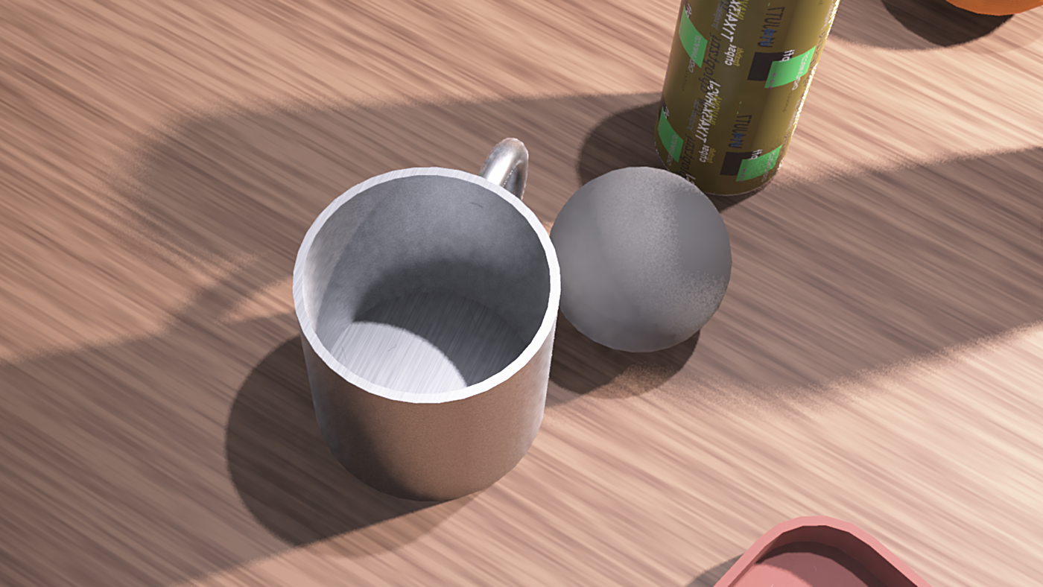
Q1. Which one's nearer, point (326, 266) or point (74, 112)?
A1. point (326, 266)

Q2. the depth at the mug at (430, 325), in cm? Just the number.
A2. 57.8

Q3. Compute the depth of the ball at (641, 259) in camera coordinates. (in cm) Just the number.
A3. 52.8

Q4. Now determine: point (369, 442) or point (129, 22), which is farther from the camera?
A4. point (129, 22)

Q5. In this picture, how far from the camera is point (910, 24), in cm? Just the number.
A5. 65.8

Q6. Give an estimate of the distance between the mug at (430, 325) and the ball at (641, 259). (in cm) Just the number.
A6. 9.3

